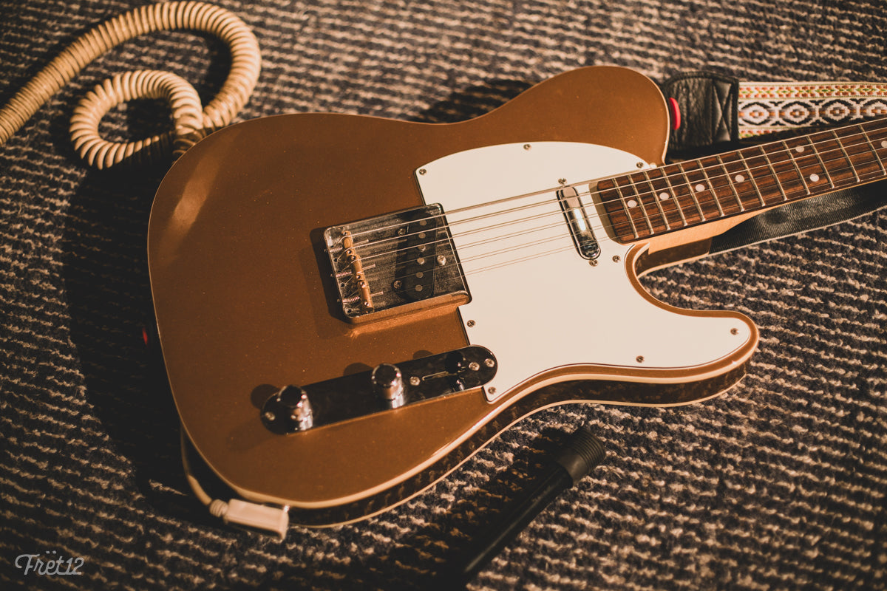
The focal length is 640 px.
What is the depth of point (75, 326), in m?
0.467
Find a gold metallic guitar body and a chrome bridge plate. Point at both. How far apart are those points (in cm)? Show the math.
Gold metallic guitar body: at (418, 289), depth ≈ 38.7 cm
Chrome bridge plate: at (395, 264), depth ≈ 39.7 cm
Offset in the image plane ≈ 2.2 cm
Depth offset = 39.7 - 38.7 = 1.0 cm
Total distance = √(offset in the image plane² + depth offset²) = √(2.2² + 1.0²) = 2.4 cm
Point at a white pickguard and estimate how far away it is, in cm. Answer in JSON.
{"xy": [551, 270], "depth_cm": 40.3}
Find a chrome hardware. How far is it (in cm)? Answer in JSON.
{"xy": [378, 390], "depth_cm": 36.0}
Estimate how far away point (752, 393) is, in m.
0.461
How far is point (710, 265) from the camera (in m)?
0.488
